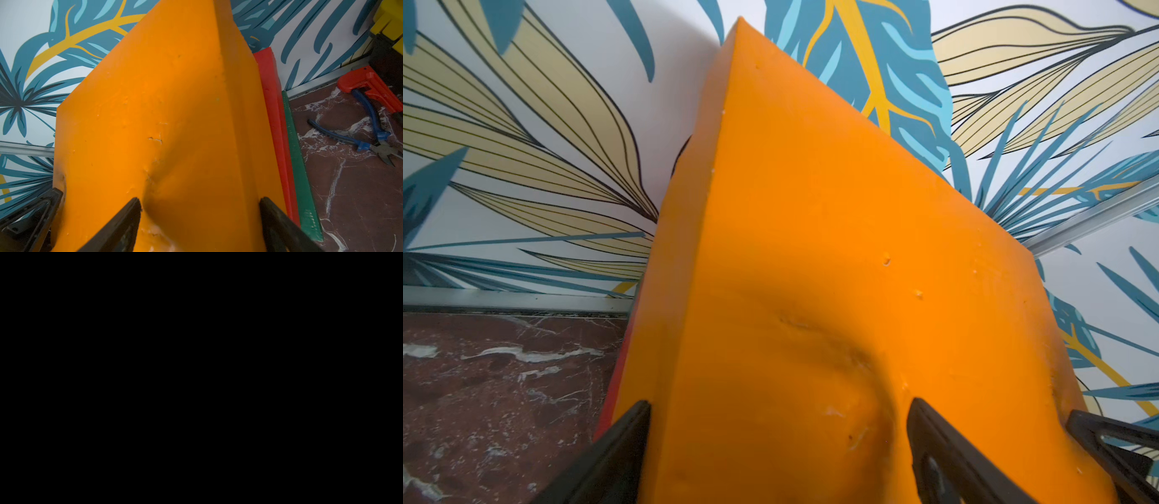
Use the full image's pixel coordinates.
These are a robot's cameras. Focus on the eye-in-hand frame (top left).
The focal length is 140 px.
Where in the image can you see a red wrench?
[368, 84]

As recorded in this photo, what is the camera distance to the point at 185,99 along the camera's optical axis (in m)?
0.089

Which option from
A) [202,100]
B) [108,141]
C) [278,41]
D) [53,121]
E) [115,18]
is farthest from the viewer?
[53,121]

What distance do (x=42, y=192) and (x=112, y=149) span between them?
73.8 cm

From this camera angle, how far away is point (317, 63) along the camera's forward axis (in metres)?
0.351

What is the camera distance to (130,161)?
0.114 meters

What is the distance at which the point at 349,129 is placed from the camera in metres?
0.312

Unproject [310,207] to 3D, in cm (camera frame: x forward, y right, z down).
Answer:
(23.1, 18.3, 12.7)

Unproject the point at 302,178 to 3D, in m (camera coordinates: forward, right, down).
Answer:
(0.247, 0.182, 0.089)

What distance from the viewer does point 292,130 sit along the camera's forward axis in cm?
27.4

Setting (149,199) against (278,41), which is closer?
(149,199)

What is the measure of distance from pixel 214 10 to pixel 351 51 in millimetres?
431

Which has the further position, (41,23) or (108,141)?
(41,23)

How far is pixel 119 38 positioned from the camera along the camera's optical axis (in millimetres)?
255

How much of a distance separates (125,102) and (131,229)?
92mm

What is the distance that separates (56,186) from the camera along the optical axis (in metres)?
0.219

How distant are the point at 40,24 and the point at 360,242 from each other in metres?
0.661

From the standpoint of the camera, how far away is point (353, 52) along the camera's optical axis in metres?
0.331
